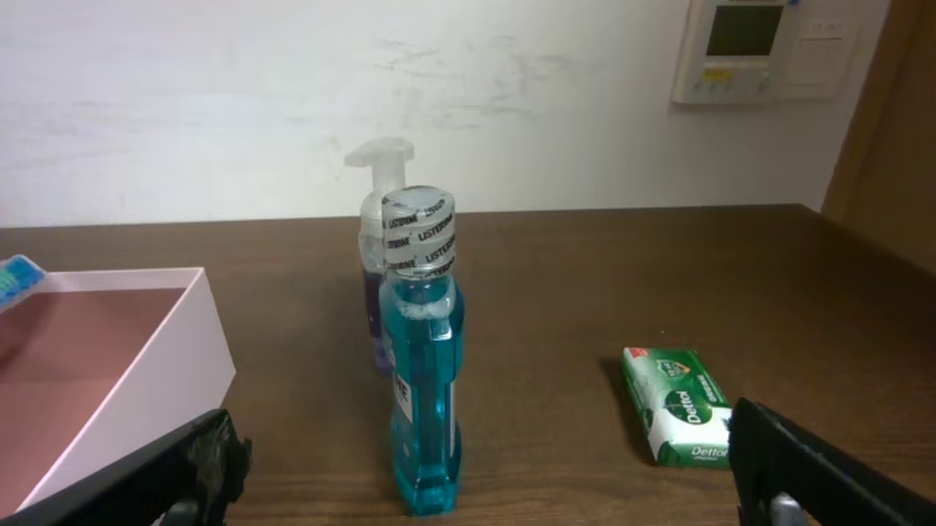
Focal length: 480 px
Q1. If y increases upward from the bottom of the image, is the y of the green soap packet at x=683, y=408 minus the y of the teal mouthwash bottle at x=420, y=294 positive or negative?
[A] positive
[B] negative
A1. [B] negative

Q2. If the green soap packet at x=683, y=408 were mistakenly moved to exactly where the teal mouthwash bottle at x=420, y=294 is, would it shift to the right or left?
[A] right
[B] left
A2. [B] left

